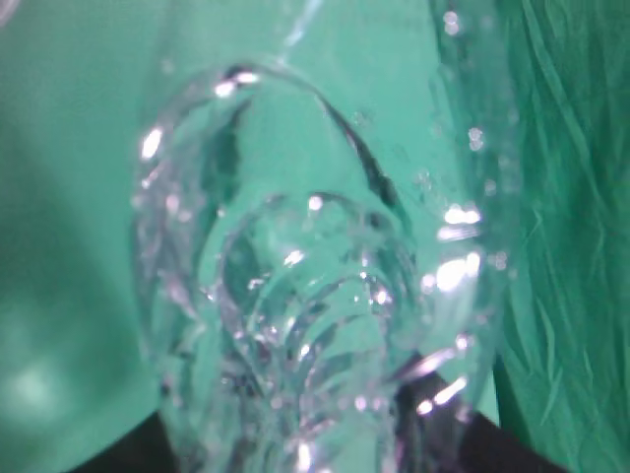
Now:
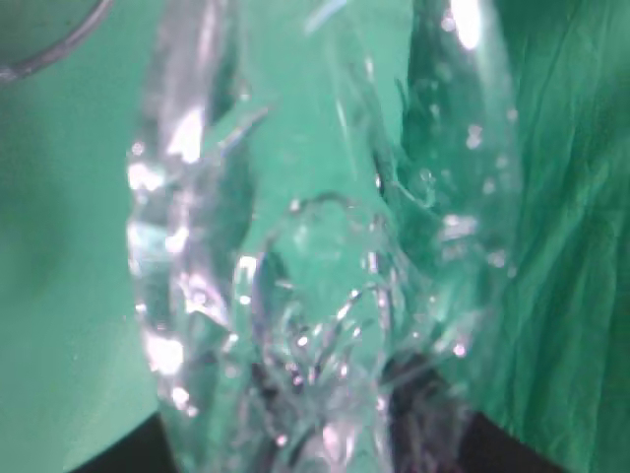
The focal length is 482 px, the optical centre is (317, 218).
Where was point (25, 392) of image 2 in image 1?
[125, 395]
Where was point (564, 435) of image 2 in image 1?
out of view
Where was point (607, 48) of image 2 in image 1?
out of view
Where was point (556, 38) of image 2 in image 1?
out of view
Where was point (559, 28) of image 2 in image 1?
out of view
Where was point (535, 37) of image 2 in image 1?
out of view
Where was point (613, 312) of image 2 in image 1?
out of view
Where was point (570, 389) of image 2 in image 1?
out of view
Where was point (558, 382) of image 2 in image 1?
out of view
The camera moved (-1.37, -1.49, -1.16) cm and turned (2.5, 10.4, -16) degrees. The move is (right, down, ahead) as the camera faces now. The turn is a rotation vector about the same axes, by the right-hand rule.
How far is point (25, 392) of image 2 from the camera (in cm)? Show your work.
Same point in image 1: (125, 395)
Lens distortion: small
With the camera's turn undone = (125, 395) rotated by (-2.5, -10.4, 16) degrees = (-41, 359)
Disparity in x = -41 − 25 = -66 px
Pixels from centre = -41 − 317 = -358 px
Depth = (focal length × move right − pixels from centre × move ahead) / disparity = (482 × (-1.37) − (-358) × (-1.16)) / (-66) = (-660.34 − 415.28) / (-66) = -1075.62 / (-66) = 16.3 cm
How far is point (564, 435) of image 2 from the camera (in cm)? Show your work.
Same point in image 1: out of view, so can't triangulate
Depth ≈ 35.7 cm
